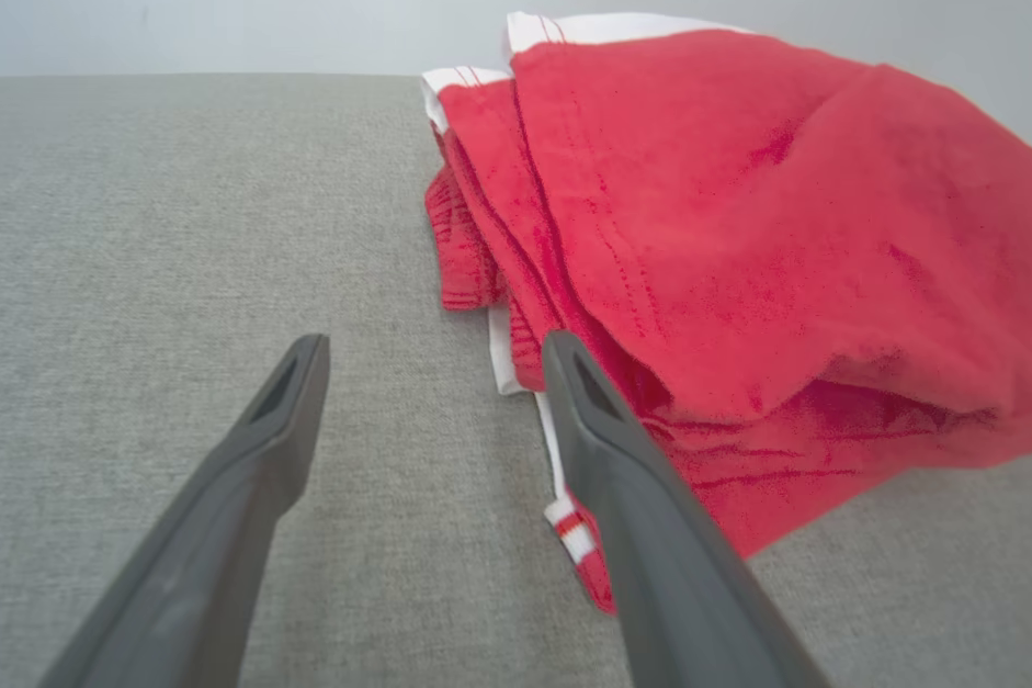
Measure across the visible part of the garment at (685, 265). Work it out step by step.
Physical span ≈ 16.5 cm
Endpoints: (489, 340), (1019, 139)
Span in pixels = √((1019 − 489)² + (340 − 139)²) = 567 px
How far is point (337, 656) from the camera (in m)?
0.120
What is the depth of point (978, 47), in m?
0.569
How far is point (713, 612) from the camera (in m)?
0.059
